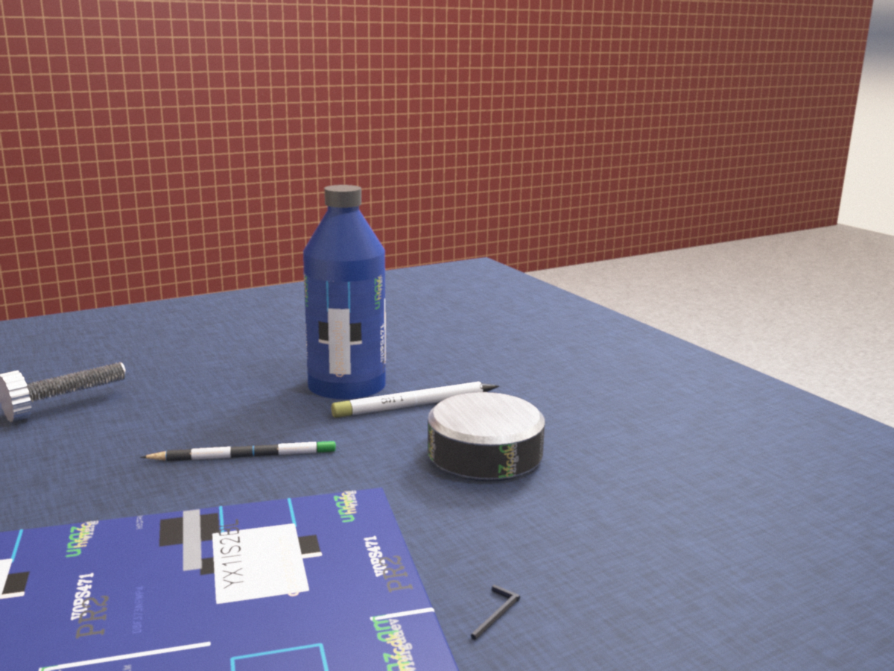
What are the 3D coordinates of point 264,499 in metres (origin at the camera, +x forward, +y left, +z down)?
(0.606, 0.122, 0.109)

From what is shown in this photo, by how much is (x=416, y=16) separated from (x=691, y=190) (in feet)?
5.907

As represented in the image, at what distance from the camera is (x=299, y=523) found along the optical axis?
1.517 ft

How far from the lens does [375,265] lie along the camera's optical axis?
2.432 feet

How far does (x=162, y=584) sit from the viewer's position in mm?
411

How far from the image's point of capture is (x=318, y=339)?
755mm

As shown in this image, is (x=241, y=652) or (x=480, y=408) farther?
(x=480, y=408)

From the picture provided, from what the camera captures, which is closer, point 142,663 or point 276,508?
point 142,663

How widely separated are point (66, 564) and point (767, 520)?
42.2 centimetres

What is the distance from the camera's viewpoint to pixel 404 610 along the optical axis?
15.58 inches

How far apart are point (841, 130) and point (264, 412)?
16.683 feet

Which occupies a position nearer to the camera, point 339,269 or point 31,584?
point 31,584

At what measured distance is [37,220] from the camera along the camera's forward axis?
3.041 metres

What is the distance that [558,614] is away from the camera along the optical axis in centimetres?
49.4

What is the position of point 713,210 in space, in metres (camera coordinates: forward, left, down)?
(4.728, -1.390, -0.651)

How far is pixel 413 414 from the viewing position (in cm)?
74.0

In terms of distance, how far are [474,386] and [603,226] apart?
12.169 feet
